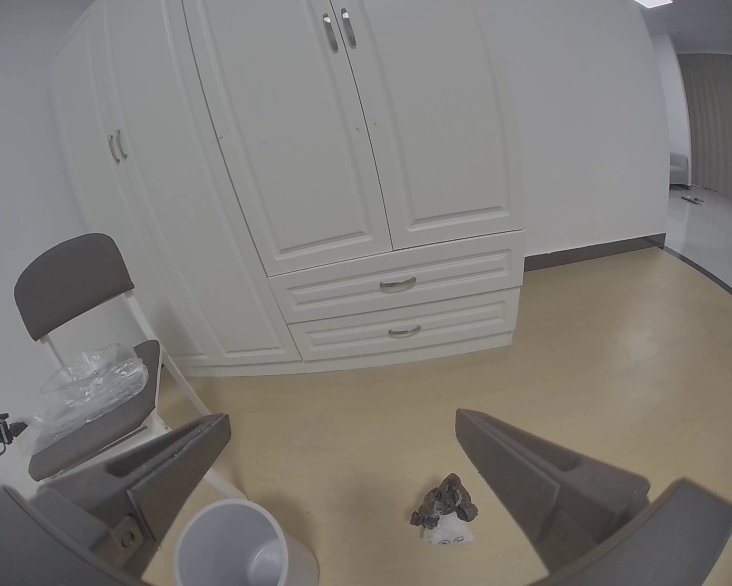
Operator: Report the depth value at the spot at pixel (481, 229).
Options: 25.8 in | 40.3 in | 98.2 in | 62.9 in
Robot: 25.8 in
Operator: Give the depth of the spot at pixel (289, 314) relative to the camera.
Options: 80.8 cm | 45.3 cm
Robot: 80.8 cm
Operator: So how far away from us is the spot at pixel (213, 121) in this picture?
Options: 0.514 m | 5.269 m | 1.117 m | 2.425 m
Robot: 0.514 m
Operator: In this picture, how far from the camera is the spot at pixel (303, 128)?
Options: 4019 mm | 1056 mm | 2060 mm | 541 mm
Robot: 541 mm
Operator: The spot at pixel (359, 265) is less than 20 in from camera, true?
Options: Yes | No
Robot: No
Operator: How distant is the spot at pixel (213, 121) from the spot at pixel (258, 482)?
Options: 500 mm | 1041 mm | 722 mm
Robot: 1041 mm
